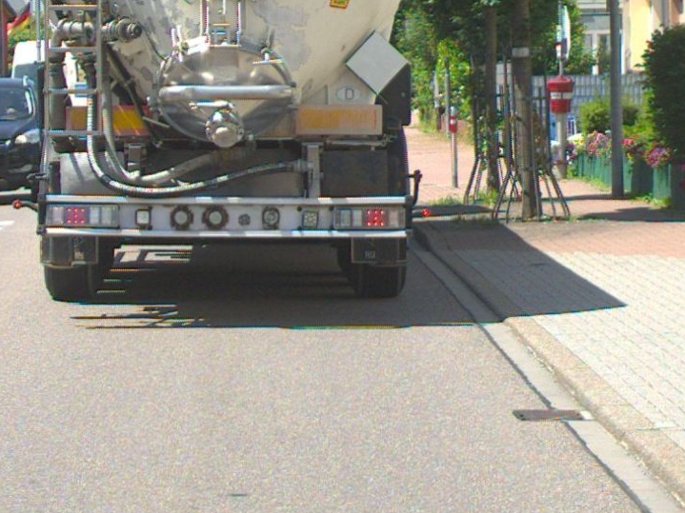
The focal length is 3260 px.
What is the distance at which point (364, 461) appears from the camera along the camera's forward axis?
1344 centimetres

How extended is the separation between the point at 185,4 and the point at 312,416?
17.6ft

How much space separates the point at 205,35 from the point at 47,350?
239 centimetres

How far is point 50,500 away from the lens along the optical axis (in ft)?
39.9

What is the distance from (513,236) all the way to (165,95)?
31.4 ft

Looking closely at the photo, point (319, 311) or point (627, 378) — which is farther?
point (319, 311)

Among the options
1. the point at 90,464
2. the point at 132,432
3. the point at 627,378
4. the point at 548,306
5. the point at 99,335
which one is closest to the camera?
the point at 90,464

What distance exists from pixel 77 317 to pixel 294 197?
1.90 m

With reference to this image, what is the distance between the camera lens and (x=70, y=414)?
15299 millimetres

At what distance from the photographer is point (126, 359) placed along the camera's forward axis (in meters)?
18.1

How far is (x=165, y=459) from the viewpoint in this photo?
535 inches

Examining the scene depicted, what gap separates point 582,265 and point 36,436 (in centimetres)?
1175

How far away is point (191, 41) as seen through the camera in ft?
65.6

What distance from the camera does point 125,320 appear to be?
822 inches

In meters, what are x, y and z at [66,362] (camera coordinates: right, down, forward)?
(-1.52, 0.58, 17.96)

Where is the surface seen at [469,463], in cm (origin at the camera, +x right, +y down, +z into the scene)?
(51, 84, 1334)

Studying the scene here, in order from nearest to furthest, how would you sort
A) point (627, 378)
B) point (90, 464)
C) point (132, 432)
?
point (90, 464), point (132, 432), point (627, 378)

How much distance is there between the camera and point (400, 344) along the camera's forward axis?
756 inches

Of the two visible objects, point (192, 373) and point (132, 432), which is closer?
point (132, 432)

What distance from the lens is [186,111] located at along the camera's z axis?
66.2ft

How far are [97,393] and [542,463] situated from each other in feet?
11.6

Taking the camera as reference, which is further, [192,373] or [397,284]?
[397,284]

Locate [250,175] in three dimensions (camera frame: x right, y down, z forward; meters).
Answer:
(-0.58, -0.50, 20.29)
